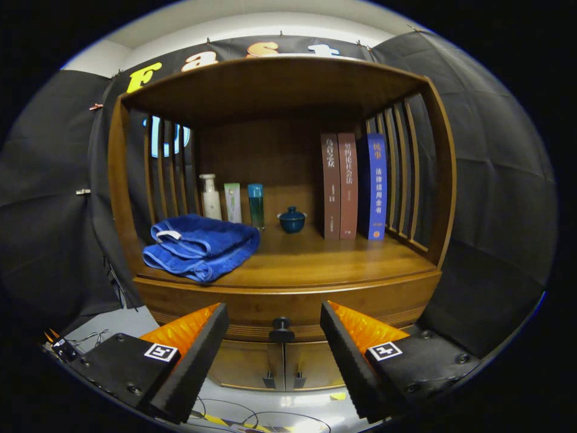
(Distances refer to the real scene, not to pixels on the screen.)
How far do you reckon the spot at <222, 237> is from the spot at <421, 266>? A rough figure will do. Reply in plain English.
347 mm or so.
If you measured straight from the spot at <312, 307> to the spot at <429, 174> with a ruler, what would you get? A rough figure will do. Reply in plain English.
Around 803 mm, point to point.
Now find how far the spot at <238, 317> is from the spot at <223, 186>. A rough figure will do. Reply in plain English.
About 450 mm apart.
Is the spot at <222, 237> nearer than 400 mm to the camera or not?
Yes.
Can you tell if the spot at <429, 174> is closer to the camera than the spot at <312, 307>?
No.
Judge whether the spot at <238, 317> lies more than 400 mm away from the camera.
No.
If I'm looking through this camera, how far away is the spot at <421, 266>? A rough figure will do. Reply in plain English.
269 mm from the camera.
